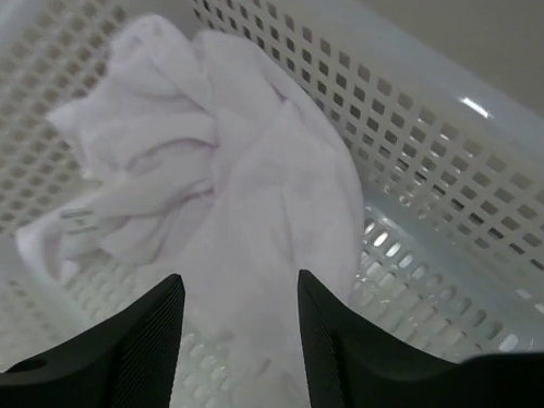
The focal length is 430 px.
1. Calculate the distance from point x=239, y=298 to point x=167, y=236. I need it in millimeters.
63 millimeters
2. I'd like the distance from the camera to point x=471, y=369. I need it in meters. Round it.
0.04 meters
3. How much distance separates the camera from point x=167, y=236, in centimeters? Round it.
28 centimeters
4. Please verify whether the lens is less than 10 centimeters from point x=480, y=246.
no
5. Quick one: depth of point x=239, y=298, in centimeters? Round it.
26 centimeters
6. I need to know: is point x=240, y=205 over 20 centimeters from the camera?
yes
